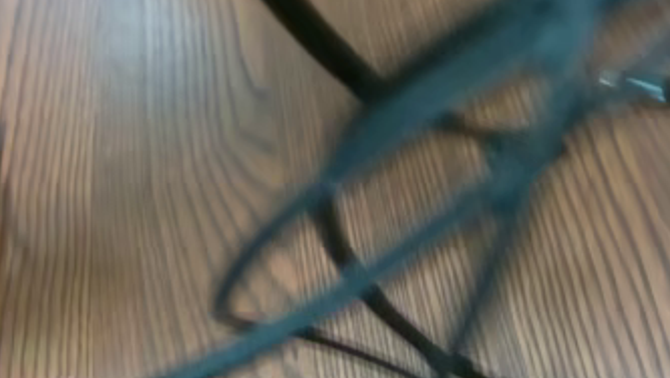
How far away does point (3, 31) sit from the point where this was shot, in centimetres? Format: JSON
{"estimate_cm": 50}
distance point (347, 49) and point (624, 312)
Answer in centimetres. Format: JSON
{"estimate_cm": 20}
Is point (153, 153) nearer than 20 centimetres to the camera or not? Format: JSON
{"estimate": false}
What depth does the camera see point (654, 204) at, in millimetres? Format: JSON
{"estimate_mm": 276}
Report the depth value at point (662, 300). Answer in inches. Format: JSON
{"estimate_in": 10}
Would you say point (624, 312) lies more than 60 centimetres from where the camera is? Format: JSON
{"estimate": false}
